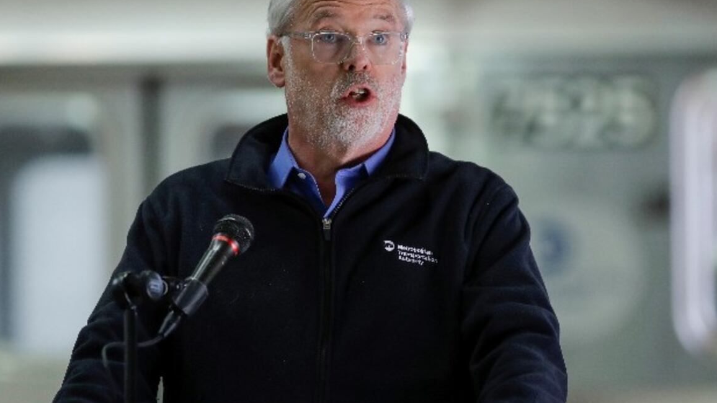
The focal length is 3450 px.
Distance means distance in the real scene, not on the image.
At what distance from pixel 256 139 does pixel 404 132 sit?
0.30 meters

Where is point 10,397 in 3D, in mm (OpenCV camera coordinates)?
(-1105, 623, 10944)

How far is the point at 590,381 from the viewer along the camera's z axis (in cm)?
1054

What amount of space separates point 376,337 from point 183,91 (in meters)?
5.66

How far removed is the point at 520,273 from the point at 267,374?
449 mm

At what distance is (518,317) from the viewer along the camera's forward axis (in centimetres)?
545

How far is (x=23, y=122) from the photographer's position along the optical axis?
1127 cm

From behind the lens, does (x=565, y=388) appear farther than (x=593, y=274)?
No

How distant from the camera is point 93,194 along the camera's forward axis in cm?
1109

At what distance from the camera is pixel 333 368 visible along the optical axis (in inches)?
220

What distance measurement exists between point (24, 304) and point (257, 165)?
524 cm

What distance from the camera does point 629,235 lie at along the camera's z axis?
10.7 metres

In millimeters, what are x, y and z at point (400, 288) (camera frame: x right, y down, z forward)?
(70, 143, 5668)

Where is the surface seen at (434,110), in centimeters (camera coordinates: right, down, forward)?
(24, -29, 1093)

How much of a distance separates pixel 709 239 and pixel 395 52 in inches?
196

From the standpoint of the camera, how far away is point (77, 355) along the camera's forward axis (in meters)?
5.68

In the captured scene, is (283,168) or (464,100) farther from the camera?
(464,100)

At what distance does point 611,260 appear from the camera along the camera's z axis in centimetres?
1072

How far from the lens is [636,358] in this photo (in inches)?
419

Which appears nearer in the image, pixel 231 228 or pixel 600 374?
pixel 231 228

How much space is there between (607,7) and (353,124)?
16.6 ft
